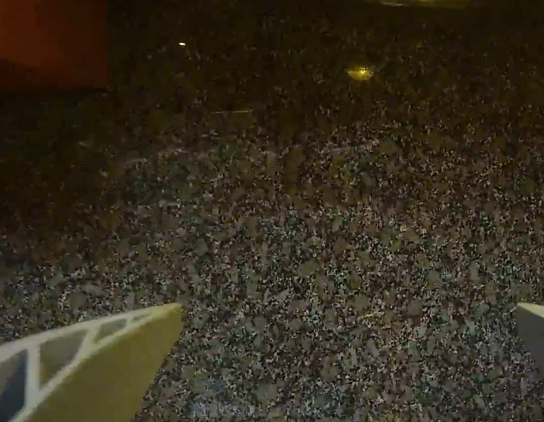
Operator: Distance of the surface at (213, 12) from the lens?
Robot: 57.9 centimeters.
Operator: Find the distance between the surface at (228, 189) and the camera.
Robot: 60.6 centimeters.
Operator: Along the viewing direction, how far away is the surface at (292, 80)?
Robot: 58.3 centimeters.
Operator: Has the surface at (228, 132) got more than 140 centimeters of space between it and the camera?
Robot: No.
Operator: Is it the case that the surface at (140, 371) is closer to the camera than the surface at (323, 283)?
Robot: Yes.
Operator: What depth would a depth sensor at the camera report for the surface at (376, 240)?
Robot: 60.1 centimeters.
